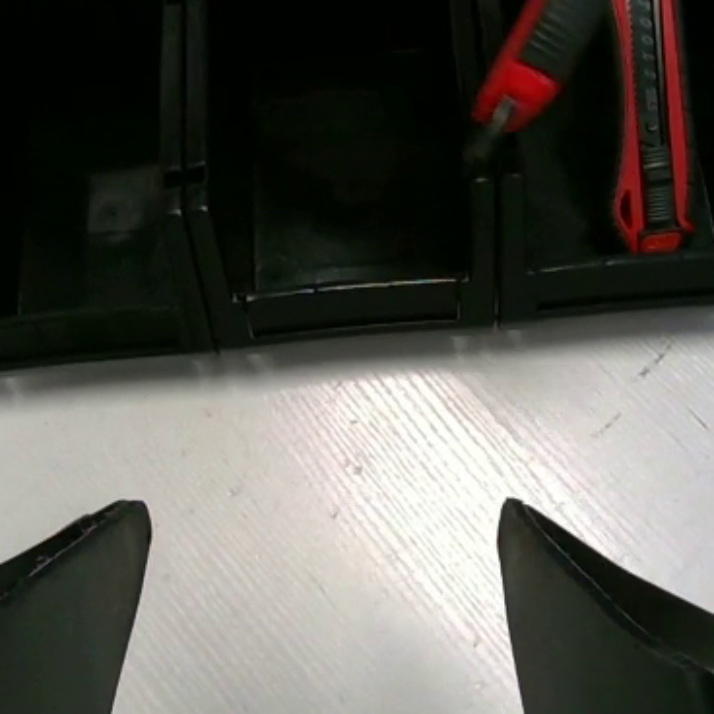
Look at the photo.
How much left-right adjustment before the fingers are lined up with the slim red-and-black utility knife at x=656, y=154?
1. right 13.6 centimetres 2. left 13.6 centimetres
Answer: 1
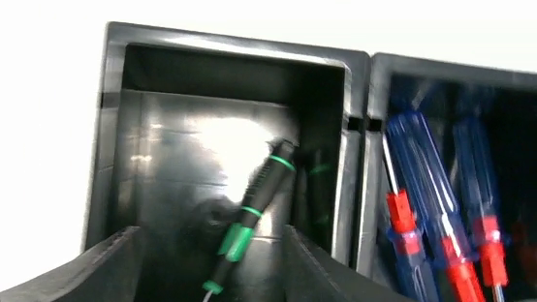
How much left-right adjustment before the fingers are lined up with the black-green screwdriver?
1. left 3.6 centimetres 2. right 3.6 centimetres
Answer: 2
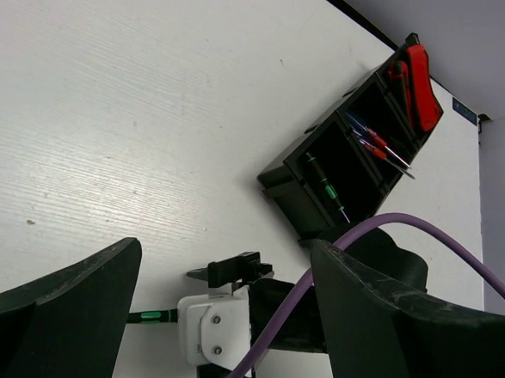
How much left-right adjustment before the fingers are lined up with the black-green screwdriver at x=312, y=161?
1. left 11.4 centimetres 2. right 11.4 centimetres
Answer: 2
